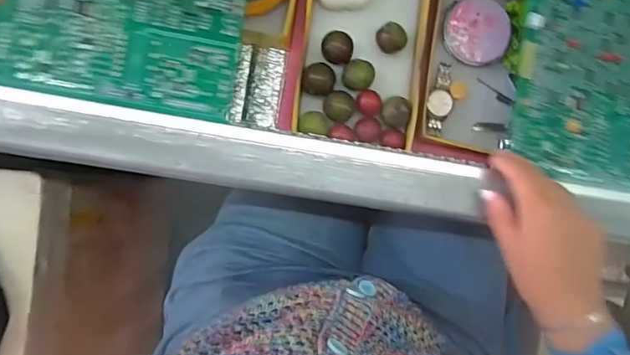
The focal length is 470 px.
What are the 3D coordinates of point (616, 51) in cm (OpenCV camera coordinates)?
(27.9, -11.7, 40.6)

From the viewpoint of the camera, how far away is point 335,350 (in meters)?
0.34

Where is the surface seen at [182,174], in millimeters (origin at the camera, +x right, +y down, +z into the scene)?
(-103, -2, 398)

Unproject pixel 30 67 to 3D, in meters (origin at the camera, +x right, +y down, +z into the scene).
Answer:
(-0.217, -0.086, 0.404)

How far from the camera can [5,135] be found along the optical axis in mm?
396

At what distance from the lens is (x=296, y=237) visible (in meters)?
0.54

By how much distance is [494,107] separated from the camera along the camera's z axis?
479 millimetres

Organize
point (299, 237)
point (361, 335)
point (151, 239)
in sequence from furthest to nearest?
point (151, 239) > point (299, 237) > point (361, 335)

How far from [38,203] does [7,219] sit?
39 millimetres

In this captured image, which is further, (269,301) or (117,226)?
(117,226)

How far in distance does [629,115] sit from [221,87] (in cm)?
36.6

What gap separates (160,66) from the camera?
0.41 meters

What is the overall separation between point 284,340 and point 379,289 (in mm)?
136

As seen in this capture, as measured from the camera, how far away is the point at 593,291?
1.053ft

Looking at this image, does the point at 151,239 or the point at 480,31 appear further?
the point at 151,239

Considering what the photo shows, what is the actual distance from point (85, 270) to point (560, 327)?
2.189 feet

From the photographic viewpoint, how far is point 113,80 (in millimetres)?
404

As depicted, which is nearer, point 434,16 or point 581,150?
point 581,150

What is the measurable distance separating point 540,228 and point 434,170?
96 mm

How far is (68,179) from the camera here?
664mm

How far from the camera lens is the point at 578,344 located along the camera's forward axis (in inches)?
12.52

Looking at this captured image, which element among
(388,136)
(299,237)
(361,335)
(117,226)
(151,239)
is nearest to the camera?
(361,335)

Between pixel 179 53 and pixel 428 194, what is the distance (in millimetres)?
235
